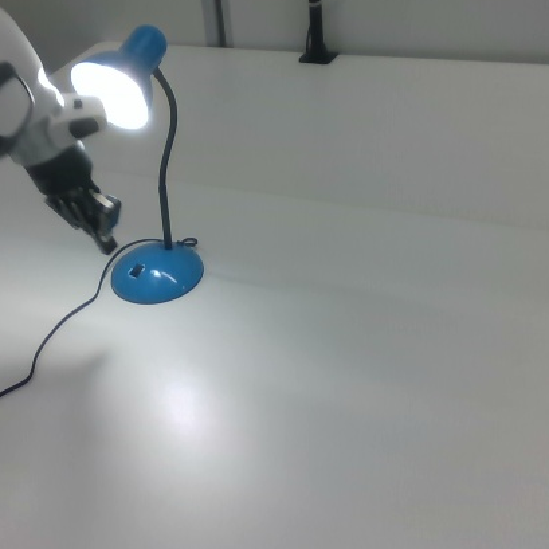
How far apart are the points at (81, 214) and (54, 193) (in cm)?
5.2
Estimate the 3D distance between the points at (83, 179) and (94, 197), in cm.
2.8
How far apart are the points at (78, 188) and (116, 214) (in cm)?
5.9
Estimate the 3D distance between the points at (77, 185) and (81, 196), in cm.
2.2
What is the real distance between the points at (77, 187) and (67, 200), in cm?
5.3
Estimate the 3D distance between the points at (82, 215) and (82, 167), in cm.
6.9
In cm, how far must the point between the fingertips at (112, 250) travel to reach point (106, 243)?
2.5
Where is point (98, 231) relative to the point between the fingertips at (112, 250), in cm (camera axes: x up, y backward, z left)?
2.5, 4.1, 1.3
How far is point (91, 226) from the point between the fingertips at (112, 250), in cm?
6.5
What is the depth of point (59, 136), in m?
0.928
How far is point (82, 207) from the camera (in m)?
1.008
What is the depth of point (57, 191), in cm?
97.2
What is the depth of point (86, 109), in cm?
93.1
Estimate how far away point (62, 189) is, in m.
0.971
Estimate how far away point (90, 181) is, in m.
0.987
